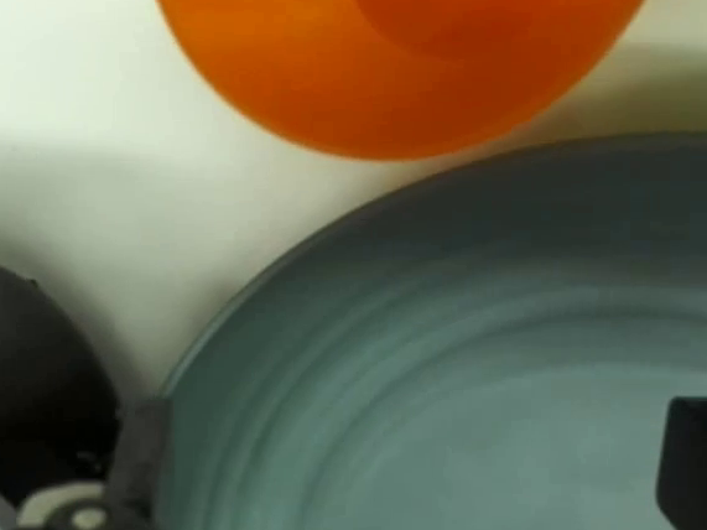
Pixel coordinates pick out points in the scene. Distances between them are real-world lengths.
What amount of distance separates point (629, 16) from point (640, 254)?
82 mm

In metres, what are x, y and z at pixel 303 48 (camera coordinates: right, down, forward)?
(-0.010, -0.042, 0.180)

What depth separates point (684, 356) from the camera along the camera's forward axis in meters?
0.214

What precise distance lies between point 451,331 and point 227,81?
0.099m

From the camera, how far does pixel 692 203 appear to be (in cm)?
19.5

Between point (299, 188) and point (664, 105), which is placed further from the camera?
point (299, 188)

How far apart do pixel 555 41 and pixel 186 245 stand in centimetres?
11.9

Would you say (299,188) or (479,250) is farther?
(299,188)

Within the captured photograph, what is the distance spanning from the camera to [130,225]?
244 millimetres

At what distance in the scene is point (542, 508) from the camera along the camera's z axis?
0.229m

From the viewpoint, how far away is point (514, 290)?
0.217m

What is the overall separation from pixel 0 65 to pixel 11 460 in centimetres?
11.3

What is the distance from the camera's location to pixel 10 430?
19.8 centimetres

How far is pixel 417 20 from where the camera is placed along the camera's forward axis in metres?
0.213

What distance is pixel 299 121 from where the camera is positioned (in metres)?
0.148

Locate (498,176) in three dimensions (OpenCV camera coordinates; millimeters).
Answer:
(29, -18, 193)

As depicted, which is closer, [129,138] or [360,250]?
[360,250]

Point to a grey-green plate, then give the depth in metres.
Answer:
(495, 359), 0.224 metres
